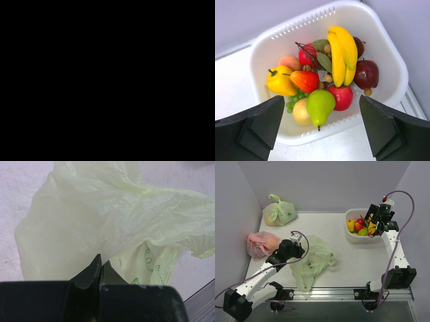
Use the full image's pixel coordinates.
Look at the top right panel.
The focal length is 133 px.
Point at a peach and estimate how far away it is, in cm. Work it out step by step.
Pixel: (291, 62)
Opposite edges: (280, 58), (301, 66)
Apparent size = sqrt((301 - 280)**2 + (66 - 58)**2) = 22 px
Real size ~ 6.7 cm
Distance from the camera = focal length * real size / apparent size = 133 * 6.7 / 22 = 40.5 cm
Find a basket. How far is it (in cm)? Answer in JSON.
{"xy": [344, 120], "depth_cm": 27.0}
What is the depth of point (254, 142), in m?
0.086
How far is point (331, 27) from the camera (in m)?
0.374
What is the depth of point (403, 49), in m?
0.404
